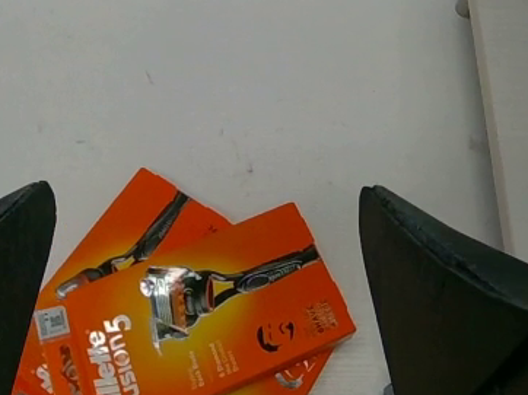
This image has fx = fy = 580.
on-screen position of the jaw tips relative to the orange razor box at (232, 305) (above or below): Above.
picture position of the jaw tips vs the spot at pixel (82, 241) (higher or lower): Higher.
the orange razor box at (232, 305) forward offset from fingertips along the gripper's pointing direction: 7 cm.
